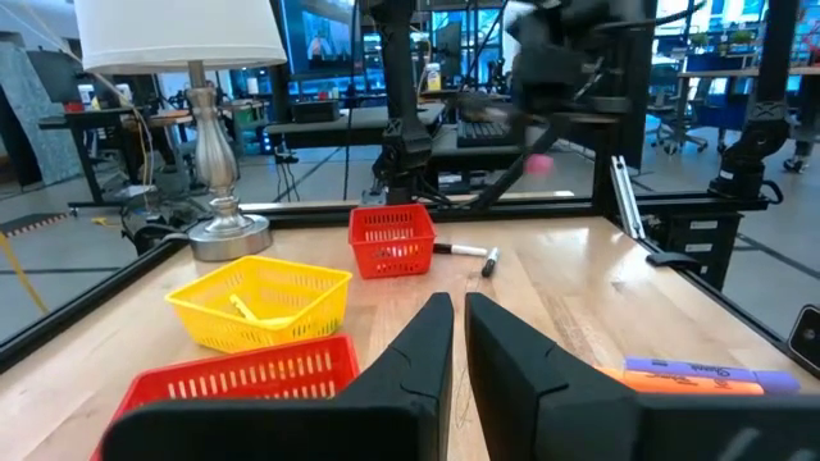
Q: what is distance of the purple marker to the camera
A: 312 millimetres
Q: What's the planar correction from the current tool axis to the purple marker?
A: 267 millimetres right and 157 millimetres down
